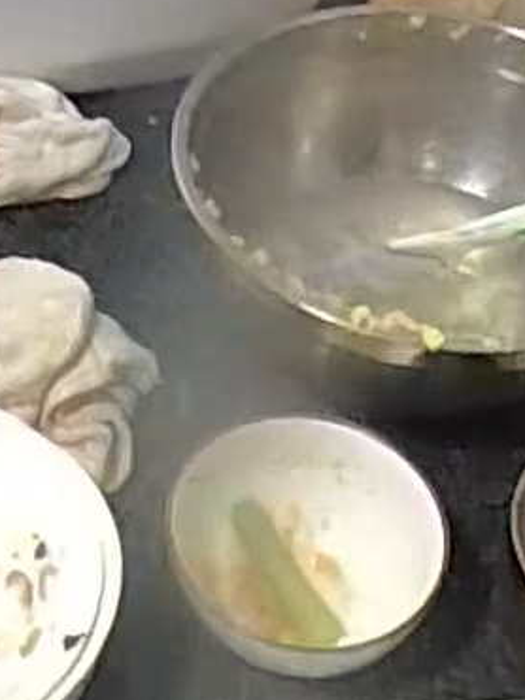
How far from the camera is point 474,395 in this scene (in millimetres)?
633

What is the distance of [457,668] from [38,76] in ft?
1.401

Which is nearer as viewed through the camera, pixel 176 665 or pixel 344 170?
pixel 176 665

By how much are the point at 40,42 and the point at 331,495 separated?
0.345 meters

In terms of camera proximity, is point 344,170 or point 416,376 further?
point 344,170

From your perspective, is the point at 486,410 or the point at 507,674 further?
the point at 486,410

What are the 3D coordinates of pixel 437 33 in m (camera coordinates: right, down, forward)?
(0.100, -0.181, 0.703)

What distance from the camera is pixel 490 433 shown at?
637mm

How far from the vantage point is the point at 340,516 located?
582 mm

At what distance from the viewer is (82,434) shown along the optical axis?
0.603 metres

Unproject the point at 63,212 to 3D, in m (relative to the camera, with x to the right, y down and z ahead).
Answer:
(-0.120, -0.083, 0.740)

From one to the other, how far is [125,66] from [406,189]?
194mm

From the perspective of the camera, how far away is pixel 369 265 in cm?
66.4

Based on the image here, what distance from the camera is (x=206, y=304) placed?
70.1 cm

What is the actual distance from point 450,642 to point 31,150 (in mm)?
369

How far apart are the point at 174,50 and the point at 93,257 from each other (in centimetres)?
14.8

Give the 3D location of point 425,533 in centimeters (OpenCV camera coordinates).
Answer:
(7.1, 8.0, 57.4)

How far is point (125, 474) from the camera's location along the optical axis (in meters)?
0.607

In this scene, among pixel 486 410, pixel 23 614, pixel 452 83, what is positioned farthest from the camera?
pixel 452 83

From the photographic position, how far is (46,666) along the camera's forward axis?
490 mm

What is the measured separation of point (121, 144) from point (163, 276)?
0.315 ft

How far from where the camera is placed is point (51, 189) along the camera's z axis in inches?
28.89

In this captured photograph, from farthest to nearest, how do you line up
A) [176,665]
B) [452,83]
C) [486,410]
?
1. [452,83]
2. [486,410]
3. [176,665]
